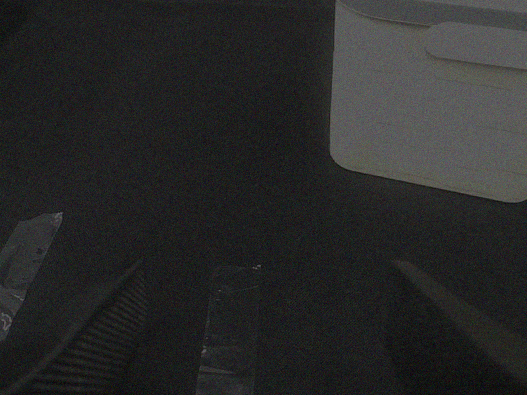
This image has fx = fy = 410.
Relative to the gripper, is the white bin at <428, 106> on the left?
nope
